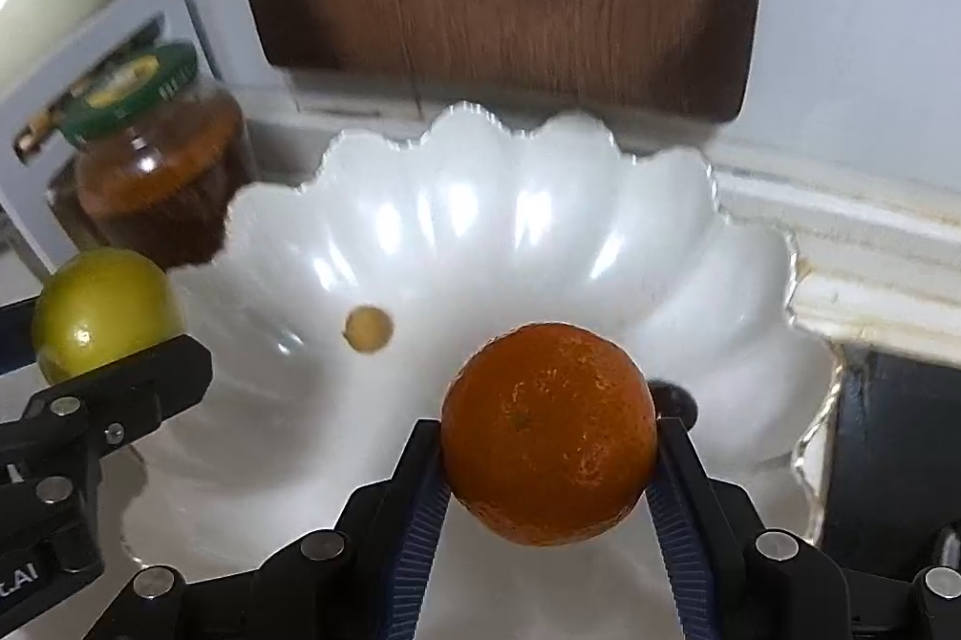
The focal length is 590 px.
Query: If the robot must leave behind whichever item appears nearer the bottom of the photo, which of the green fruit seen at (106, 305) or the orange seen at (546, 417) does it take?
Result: the green fruit
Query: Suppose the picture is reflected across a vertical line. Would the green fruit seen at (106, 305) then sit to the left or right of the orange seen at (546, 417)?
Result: right
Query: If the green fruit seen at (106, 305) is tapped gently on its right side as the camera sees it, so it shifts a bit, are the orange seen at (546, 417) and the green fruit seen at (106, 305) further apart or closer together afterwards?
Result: further apart
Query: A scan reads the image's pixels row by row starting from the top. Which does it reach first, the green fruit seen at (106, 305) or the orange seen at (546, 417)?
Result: the green fruit
